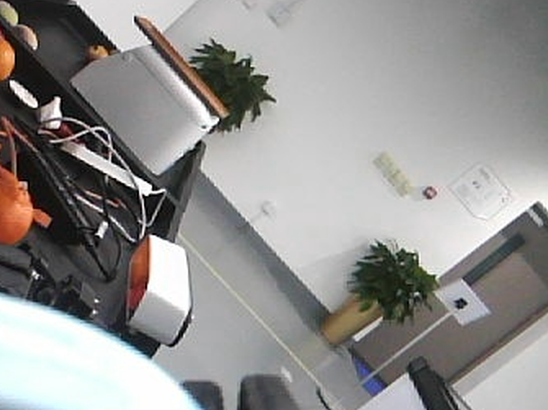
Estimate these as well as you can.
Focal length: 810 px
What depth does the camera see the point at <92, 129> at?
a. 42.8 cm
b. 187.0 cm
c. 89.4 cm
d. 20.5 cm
b

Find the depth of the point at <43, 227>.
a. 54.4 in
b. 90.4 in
a

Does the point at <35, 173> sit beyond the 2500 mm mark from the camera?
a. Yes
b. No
b

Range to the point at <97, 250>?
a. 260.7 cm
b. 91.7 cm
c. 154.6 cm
c

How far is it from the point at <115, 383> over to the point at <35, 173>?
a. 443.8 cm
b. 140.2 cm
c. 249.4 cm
b

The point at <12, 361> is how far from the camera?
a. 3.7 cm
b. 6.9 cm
b

